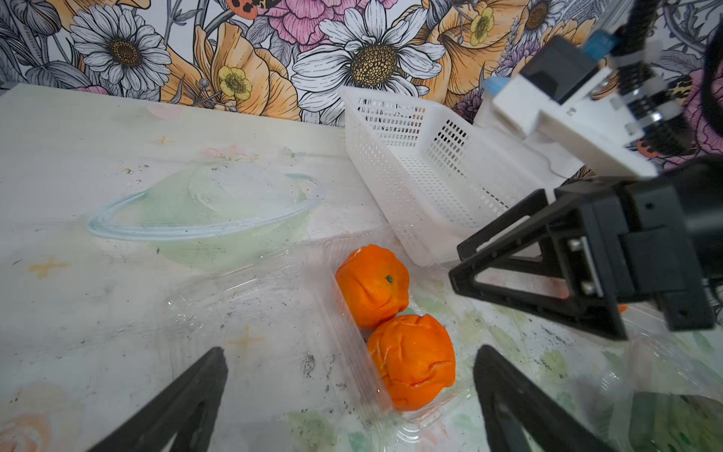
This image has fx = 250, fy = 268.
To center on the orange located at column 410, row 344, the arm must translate right.
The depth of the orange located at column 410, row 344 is 19.8cm.
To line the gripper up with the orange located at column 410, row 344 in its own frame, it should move 4.4cm right and 8.3cm down.
